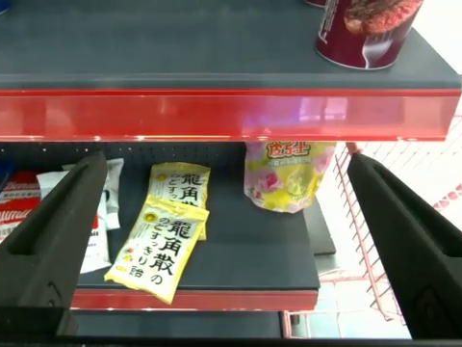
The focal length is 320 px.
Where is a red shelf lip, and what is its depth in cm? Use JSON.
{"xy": [183, 114], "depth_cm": 24.9}
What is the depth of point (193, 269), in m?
0.586
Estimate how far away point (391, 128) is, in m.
0.255
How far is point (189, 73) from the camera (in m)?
0.244
